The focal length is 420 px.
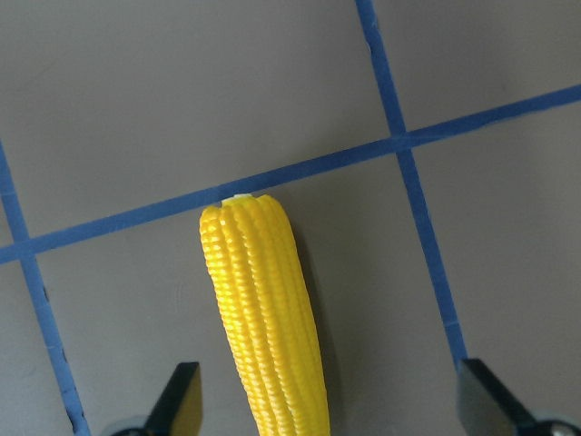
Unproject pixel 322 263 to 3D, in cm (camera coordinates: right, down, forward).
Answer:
(1.7, 2.9, 26.0)

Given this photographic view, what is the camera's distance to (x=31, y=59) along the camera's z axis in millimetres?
250

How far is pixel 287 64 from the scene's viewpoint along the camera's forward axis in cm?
25.3

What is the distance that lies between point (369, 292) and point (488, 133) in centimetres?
12.2

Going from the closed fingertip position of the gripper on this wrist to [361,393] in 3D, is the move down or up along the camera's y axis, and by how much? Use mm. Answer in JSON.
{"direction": "down", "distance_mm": 52}

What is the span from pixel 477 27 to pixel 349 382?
0.760 ft

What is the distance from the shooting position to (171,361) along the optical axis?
0.26m

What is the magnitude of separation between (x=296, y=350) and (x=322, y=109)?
0.14 meters

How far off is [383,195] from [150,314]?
16.1cm

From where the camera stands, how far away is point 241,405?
26.3 cm

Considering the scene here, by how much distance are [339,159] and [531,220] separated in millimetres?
126

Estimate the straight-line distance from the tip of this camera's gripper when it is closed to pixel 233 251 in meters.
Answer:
0.08

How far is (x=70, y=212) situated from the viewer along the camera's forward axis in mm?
256

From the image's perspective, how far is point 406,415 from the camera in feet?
0.87

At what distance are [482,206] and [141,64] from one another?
22.5 centimetres

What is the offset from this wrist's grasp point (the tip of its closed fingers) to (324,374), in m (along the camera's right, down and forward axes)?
(0.007, 0.040, 0.103)

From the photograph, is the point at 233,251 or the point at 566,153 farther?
the point at 566,153

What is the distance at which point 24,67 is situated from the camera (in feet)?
0.82

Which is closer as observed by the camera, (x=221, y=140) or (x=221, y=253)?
(x=221, y=253)

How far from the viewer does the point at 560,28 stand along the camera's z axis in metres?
0.25

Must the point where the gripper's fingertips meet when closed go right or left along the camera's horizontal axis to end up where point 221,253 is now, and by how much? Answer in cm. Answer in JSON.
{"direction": "left", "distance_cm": 4.9}

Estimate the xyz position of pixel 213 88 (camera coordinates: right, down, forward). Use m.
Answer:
(-0.049, -0.077, 0.253)

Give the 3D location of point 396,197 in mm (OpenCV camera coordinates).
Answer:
(63, -12, 259)

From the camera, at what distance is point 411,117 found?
0.26 m
